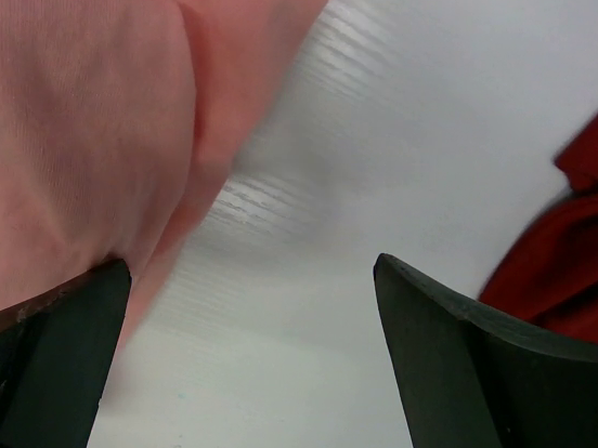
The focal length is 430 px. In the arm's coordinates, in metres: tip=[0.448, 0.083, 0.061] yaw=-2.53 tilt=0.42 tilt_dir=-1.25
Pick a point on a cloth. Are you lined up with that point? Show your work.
Cloth: at (96, 81)
Spot straight below the gripper: (244, 224)
Offset right in the image ≈ -0.039 m
Offset up in the image ≈ 0.065 m
Image right, in the arm's axes = (cos(yaw), sin(yaw)) = (cos(-2.53), sin(-2.53)) = (-0.819, -0.574)
Image up, in the arm's axes = (-sin(yaw), cos(yaw)) = (0.574, -0.819)
Move = offset right · image right + offset up · image up = -0.039 · (-0.819, -0.574) + 0.065 · (0.574, -0.819) = (0.069, -0.031) m
Target = tip + move = (0.448, 0.083) + (0.069, -0.031) = (0.517, 0.052) m
Length of the move = √(0.069² + (-0.031)²) = 0.076 m
Lined up (within 0.02 m)? 0.076 ≥ 0.02, so no
